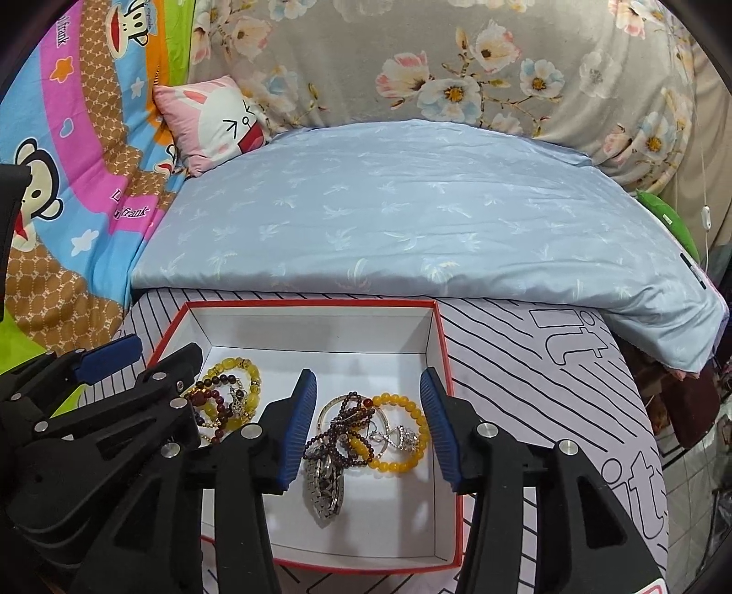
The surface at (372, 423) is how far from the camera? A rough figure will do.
Approximately 21 cm.

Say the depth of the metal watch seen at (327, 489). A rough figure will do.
Approximately 16 cm.

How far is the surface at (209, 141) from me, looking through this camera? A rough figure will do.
Approximately 63 cm.

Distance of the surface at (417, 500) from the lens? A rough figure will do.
Approximately 16 cm.

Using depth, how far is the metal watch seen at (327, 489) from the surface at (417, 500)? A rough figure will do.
Approximately 6 cm.

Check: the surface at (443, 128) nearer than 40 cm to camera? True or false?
False.

